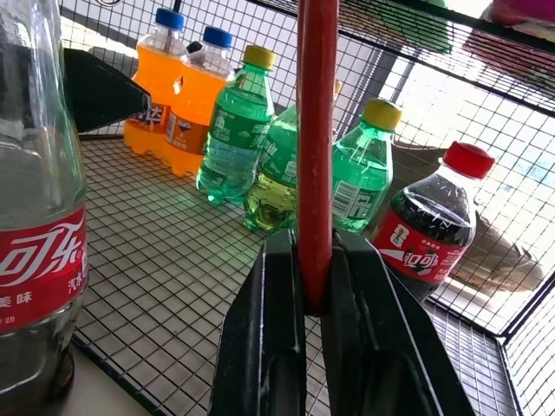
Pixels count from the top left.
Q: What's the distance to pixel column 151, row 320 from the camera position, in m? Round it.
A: 0.21m.
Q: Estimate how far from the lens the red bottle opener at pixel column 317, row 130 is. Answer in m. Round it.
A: 0.07m.
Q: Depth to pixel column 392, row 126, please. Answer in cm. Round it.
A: 27cm.
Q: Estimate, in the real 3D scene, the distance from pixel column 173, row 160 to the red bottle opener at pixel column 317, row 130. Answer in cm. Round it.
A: 34cm.
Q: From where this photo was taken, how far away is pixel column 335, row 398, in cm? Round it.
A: 7cm.
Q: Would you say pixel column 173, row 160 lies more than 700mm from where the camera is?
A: No.
